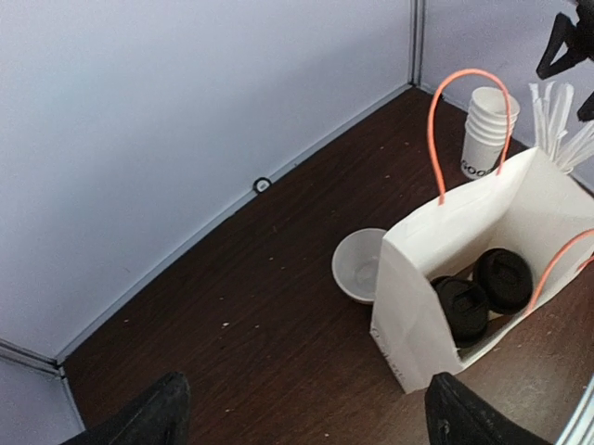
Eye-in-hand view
Query: Determine whether the point at (x=344, y=431) is positioned at a distance of less than 25 centimetres from the camera. Return a boolean.
Result: False
Query: Report the depth value at the point at (x=278, y=341). Use a full sentence.
Result: Seen from the camera, the point at (x=278, y=341) lies at a depth of 45.9 centimetres.
Query: Give the depth of the point at (x=55, y=362) relative to the camera. Use a full sentence.
Result: Looking through the camera, the point at (x=55, y=362) is about 49.0 centimetres away.
